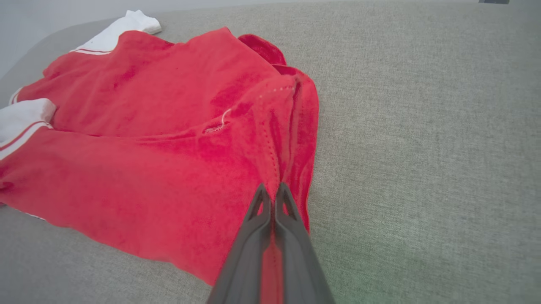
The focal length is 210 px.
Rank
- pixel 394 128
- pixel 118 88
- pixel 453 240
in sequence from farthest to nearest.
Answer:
pixel 118 88, pixel 394 128, pixel 453 240

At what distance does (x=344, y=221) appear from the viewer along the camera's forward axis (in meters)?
0.14

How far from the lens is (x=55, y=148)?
0.18 meters

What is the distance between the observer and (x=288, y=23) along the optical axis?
0.25 metres

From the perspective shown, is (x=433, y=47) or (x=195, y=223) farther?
(x=433, y=47)

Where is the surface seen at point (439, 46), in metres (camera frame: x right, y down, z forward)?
(0.161, -0.098, 0.190)

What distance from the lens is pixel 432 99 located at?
164 mm

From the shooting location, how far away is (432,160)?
0.466 ft

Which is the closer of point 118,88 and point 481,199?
point 481,199

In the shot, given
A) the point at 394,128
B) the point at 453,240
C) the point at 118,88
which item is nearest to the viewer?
the point at 453,240

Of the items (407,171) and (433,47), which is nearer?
(407,171)

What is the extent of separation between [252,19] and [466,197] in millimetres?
289

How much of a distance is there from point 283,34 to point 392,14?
12.3 cm

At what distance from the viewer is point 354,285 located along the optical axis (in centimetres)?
12.3

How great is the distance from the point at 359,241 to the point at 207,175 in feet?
0.36

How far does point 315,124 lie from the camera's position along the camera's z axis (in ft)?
0.52

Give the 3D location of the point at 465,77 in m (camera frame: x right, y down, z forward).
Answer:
(0.166, -0.062, 0.169)

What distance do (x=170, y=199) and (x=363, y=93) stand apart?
175 millimetres

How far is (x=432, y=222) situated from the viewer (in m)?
0.13

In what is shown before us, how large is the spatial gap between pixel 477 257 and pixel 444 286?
0.03m

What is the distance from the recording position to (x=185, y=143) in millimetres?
161

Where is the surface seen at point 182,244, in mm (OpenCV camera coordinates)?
(-58, 63, 137)

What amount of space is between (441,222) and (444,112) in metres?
0.09
